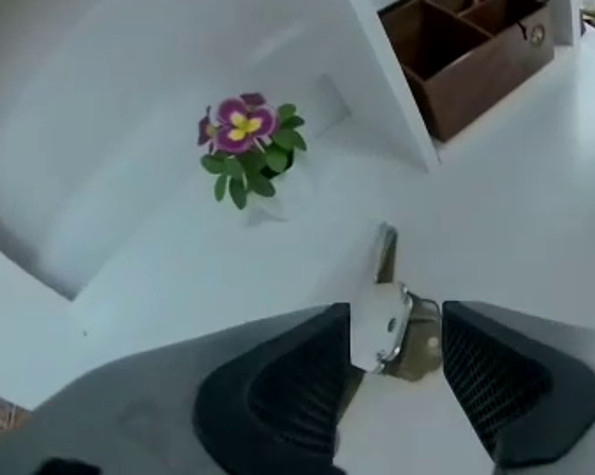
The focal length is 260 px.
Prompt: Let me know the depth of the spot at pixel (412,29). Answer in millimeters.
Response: The camera is 222 millimeters from the spot at pixel (412,29).

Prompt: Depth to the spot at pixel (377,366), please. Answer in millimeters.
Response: It's about 161 millimeters away.

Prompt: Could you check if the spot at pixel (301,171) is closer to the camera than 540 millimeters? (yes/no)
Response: yes

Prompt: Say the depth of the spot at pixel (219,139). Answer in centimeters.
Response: Roughly 23.5 centimeters from the viewpoint.

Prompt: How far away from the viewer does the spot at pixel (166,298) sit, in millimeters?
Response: 393 millimeters, roughly.

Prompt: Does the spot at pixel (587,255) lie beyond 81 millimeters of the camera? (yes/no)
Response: yes

